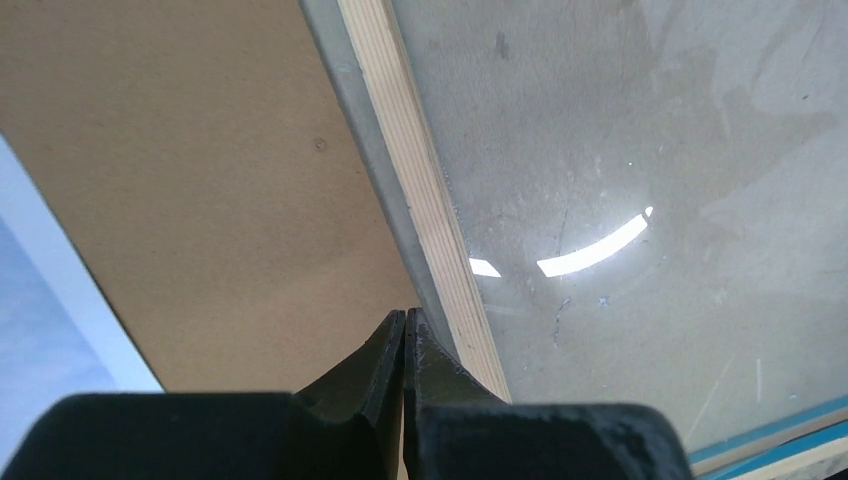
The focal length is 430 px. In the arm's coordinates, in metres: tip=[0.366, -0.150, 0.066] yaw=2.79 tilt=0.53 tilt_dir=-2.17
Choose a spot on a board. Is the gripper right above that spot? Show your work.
Board: at (200, 180)
Where the gripper would land: (396, 262)
Gap right in the picture ≈ -0.079 m
Gap up in the picture ≈ 0.040 m
Picture right, in the arm's axes = (cos(yaw), sin(yaw)) = (cos(2.79), sin(2.79)) = (-0.939, 0.344)
Picture up, in the arm's axes = (-sin(yaw), cos(yaw)) = (-0.344, -0.939)
Move = gap right * picture right + gap up * picture up = -0.079 * (-0.939, 0.344) + 0.040 * (-0.344, -0.939) = (0.060, -0.065) m
New position = tip + move = (0.366, -0.150) + (0.060, -0.065) = (0.426, -0.215) m
Distance to move = sqrt(0.060^2 + (-0.065)^2) = 0.088 m
Lined up (within 0.02 m)? 0.088 >= 0.02, so no
